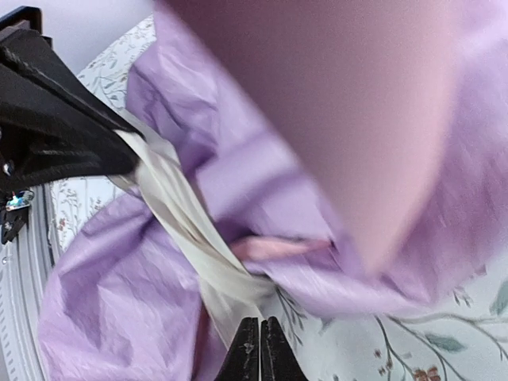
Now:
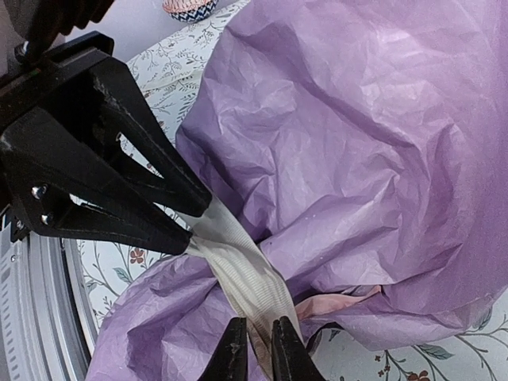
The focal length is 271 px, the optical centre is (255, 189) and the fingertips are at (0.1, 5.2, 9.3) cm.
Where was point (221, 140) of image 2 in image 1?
[160, 72]
